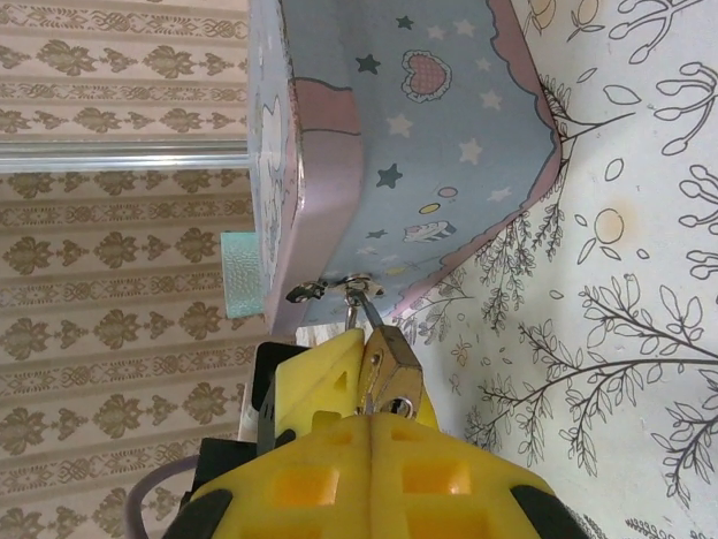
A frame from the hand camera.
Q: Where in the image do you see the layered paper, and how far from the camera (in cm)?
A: no layered paper in view
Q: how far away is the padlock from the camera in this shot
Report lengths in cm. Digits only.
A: 12.3
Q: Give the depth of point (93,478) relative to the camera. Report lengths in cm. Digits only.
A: 69.1
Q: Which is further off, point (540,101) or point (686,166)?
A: point (540,101)
